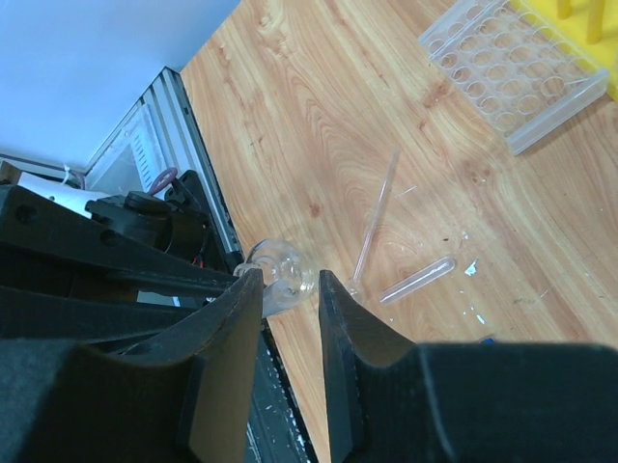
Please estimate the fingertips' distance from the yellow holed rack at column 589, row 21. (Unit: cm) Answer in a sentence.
From the fingertips, the distance to the yellow holed rack at column 589, row 21 comes to 28.9 centimeters.
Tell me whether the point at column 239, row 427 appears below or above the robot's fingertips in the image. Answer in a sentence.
The point at column 239, row 427 appears below the robot's fingertips in the image.
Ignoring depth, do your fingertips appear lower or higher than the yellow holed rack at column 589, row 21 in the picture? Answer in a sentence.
The fingertips are lower in the picture.
